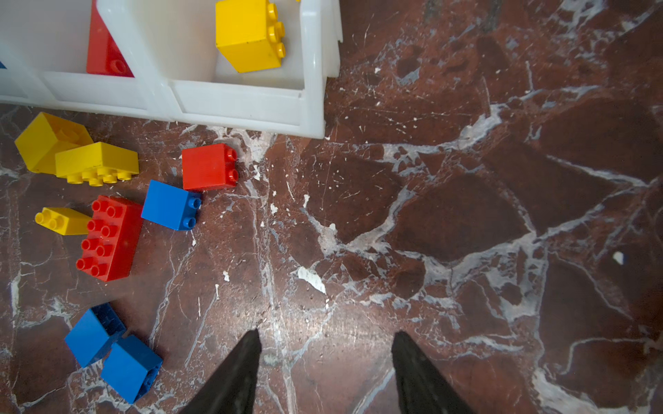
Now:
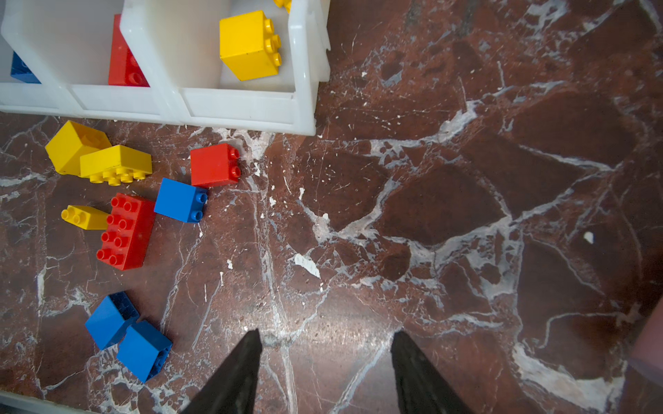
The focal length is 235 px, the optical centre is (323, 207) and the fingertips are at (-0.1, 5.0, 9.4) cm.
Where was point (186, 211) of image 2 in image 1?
[177, 218]
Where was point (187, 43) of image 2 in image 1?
[178, 28]
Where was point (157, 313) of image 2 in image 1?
[146, 327]
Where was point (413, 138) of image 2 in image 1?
[431, 143]
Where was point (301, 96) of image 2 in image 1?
[311, 95]
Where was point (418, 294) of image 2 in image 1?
[432, 313]
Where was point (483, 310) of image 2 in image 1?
[502, 332]
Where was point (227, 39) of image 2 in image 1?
[225, 25]
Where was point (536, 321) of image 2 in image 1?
[559, 346]
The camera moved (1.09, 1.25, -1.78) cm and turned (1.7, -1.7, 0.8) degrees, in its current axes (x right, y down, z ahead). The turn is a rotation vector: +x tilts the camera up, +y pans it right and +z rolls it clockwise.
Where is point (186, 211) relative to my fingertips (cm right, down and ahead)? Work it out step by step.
Same point in image 1: (177, 218)
Lens distortion: small
Corrected for the turn = (177, 218) rotated by (-1.7, 1.7, -0.8) degrees = (186, 227)
Disparity in y = 227 - 211 = 16 px
Pixels from centre = 227 - 207 = 20 px
Depth = (focal length * move down - pixels from centre * move ahead) / disparity = (235 * 1.25 - 20 * (-1.78)) / 16 = (293.75 - (-35.6)) / 16 = 329.35 / 16 = 20.6 cm
Right of the camera = (x - centre x) * depth / focal length = (186 - 323) * 20.6 / 235 = -12.0 cm
Down from the camera = (y - centre y) * depth / focal length = (211 - 207) * 20.6 / 235 = 0.4 cm
From the fingertips = (right, down, depth) - fingertips = (-12.0, 0.4, 20.6) - (-0.1, 5.0, 9.4) = (-11.9, -4.6, 11.2) cm
Between the fingers? no
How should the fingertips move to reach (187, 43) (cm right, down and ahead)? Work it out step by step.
Same point in image 1: (178, 28)
Lens distortion: small
Corrected for the turn = (178, 28) rotated by (-1.7, 1.7, -0.8) degrees = (188, 44)
Disparity in x = 188 - 187 = 1 px, too small to triangulate
Depth ~ 18.6 cm
Right of the camera ~ -10.8 cm
Down from the camera ~ -12.3 cm
From the fingertips = (right, down, depth) - fingertips = (-10.8, -12.3, 18.6) - (-0.1, 5.0, 9.4) = (-10.7, -17.3, 9.2) cm
Between the fingers? no
